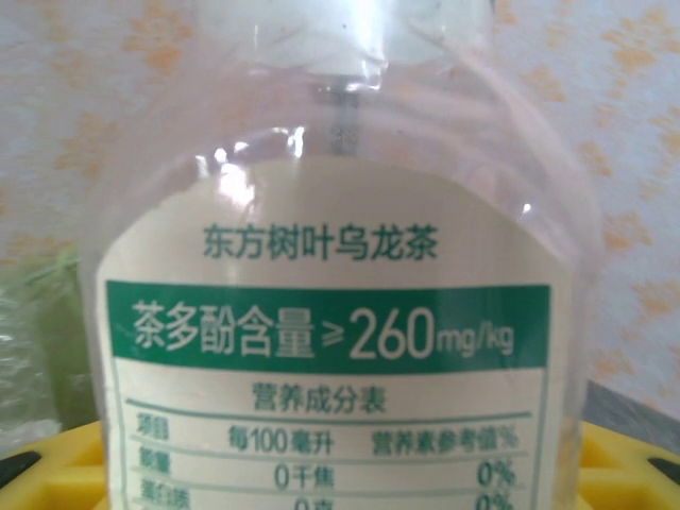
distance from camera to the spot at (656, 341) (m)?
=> roughly 0.510 m
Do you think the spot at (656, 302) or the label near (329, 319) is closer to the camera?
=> the label near (329, 319)
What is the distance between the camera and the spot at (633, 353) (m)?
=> roughly 0.533 m
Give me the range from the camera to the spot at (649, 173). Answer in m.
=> roughly 0.423 m
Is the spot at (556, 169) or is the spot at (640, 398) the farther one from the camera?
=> the spot at (640, 398)
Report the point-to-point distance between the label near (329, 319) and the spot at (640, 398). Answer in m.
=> roughly 0.678 m
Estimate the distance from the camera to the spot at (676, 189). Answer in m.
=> roughly 0.417 m
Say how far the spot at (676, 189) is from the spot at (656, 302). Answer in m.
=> roughly 0.142 m
